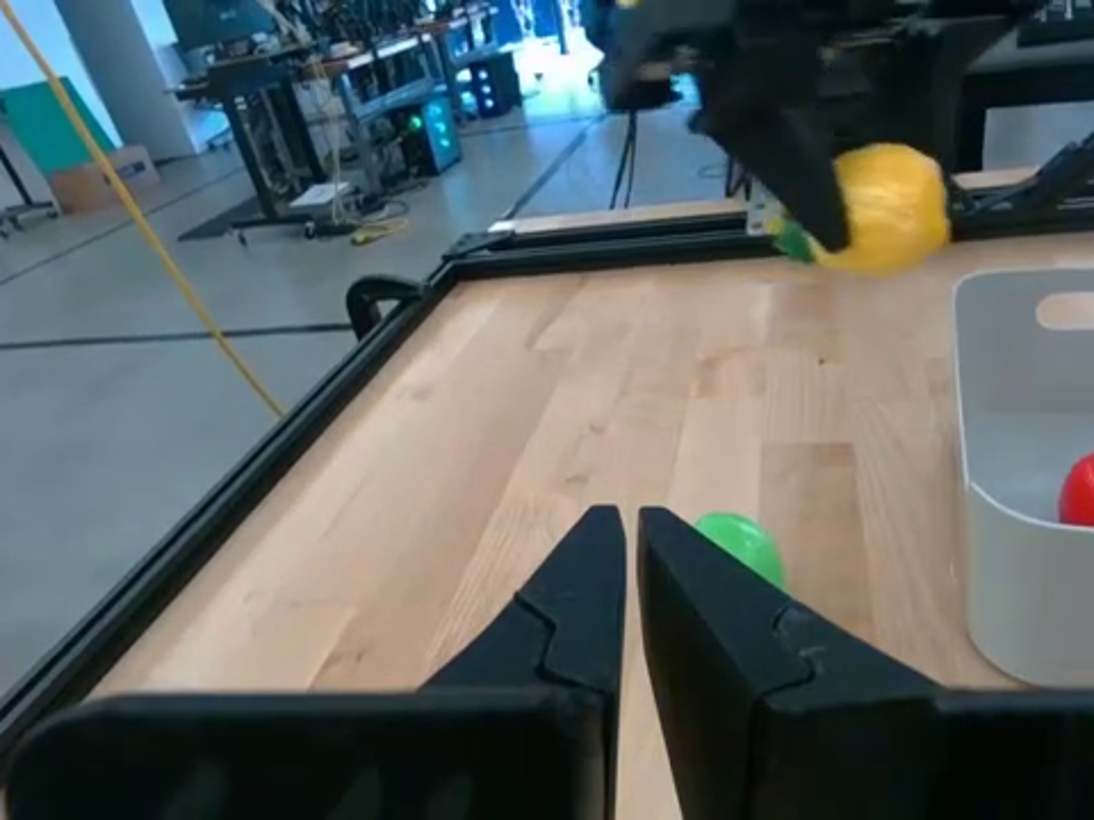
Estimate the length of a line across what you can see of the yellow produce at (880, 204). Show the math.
Actual span: about 4.5 cm
Edge pixels: (880, 144), (880, 272)
Apparent span = 272 - 144 = 128 px
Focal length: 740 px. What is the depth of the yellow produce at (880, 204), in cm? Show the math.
Distance = focal length * actual span / apparent span = 740 * 4.5 / 128 = 26.0 cm
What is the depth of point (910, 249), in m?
0.264
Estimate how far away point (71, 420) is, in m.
2.725
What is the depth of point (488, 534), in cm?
39.1
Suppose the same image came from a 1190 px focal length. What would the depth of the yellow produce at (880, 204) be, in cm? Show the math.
Distance = focal length * actual span / apparent span = 1190 * 4.5 / 128 = 41.8 cm
